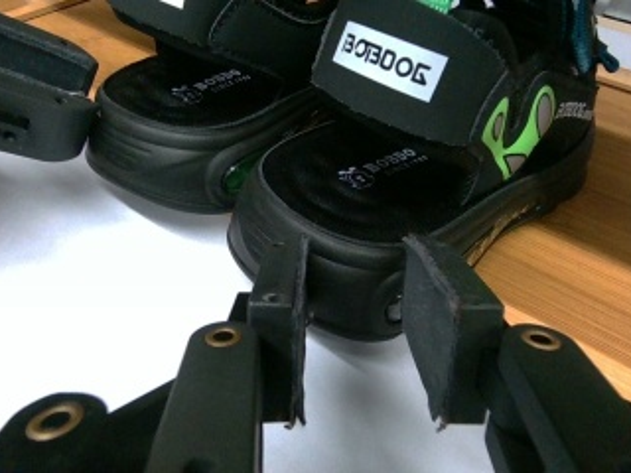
Query: Tell me the distance from the viewpoint to pixel (385,119). Answer in metres. No need to be exact.
Result: 0.11
Query: Calculate the distance from pixel (198,174) to pixel (20,337). Answer in metres. No need to be exact.
Result: 0.08
Query: How far is pixel (572,107) from where the picture was taken? Answer in metres. No need to be exact.
Result: 0.15
